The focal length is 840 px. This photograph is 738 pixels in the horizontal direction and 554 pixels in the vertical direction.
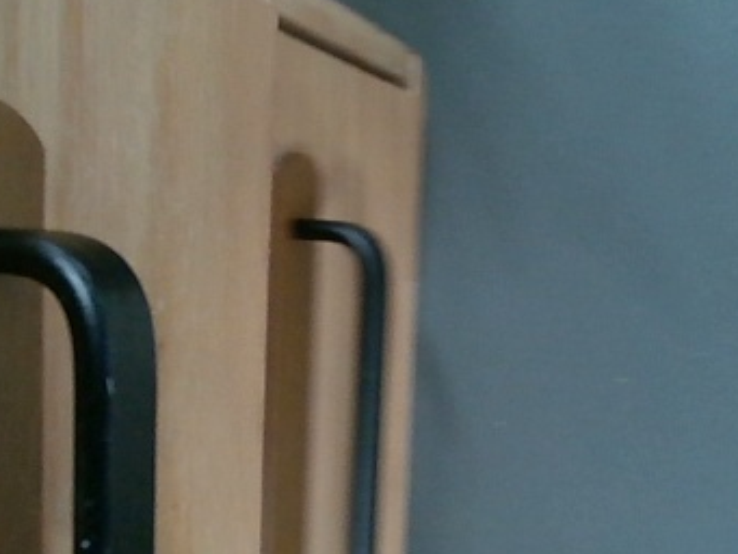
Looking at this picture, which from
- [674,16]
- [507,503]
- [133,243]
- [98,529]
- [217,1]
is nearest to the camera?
[98,529]

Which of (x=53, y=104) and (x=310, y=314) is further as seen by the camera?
(x=310, y=314)

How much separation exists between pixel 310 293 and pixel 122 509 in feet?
0.545

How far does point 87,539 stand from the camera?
129 millimetres

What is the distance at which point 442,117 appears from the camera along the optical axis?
1.287 feet

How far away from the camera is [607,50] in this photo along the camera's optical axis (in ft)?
1.185

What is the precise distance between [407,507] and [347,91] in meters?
0.207

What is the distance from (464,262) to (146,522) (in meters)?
0.273

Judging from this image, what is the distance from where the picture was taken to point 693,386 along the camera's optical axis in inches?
13.98

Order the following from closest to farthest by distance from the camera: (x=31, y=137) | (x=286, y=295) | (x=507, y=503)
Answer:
(x=31, y=137) → (x=286, y=295) → (x=507, y=503)

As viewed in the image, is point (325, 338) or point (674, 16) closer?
point (325, 338)

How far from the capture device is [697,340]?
0.354 m

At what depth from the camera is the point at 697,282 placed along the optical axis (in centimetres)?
35.2

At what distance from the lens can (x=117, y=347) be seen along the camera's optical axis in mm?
133

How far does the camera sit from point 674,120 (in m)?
0.352

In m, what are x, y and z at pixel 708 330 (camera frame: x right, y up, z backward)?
(0.146, -0.023, -0.351)

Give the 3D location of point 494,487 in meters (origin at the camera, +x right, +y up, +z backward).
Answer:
(0.060, -0.101, -0.393)

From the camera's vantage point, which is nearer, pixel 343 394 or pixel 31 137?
pixel 31 137

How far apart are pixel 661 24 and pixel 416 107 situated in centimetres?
11.1

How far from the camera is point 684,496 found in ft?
1.178

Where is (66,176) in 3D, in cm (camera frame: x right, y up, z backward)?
(-6.5, 2.1, -18.1)

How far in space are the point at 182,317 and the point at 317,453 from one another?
0.334 ft

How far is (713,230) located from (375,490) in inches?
7.11
